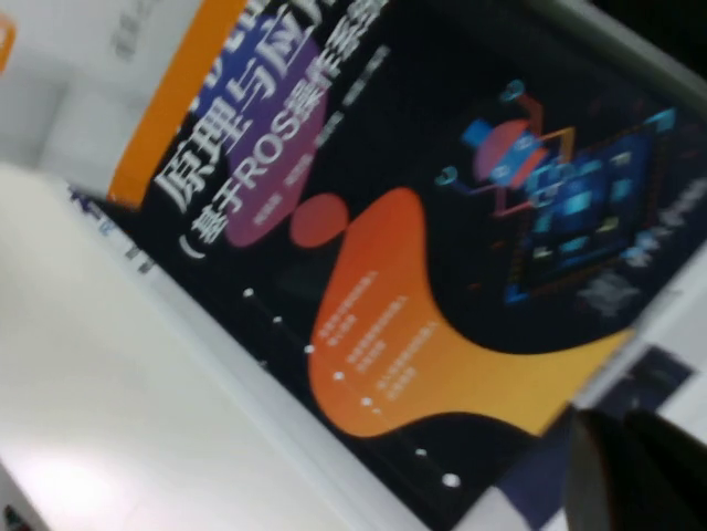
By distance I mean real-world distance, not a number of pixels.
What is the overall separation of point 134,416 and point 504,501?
193 mm

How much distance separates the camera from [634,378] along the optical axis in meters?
0.252

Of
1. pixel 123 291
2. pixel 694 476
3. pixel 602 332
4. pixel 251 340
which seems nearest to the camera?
pixel 694 476

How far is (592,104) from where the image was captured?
9.77 inches

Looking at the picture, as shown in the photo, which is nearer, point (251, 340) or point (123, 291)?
point (251, 340)

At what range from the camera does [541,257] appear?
0.251 meters

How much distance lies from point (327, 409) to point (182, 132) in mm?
144

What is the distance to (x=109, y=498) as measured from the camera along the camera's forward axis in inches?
13.58

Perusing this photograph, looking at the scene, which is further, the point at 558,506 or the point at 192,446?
the point at 192,446

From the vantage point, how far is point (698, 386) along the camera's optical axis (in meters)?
0.245

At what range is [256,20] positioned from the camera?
298 millimetres

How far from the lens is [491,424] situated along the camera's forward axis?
25.1 cm

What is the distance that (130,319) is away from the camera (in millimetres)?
353

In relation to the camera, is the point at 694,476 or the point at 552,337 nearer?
the point at 694,476

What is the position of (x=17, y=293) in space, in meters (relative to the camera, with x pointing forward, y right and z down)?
(0.375, -0.185, 0.006)

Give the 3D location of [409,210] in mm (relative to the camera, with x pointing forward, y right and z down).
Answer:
(269, 25, -29)

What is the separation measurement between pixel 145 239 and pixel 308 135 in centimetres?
9.3

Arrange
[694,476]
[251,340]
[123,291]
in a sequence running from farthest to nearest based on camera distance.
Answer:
[123,291]
[251,340]
[694,476]

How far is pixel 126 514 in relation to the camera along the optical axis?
0.340 m

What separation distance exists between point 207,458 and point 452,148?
19.1 cm

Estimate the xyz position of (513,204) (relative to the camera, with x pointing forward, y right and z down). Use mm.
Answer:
(256, 64, -30)

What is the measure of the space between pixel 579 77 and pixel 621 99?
0.68 inches

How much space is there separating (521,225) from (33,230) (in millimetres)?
271
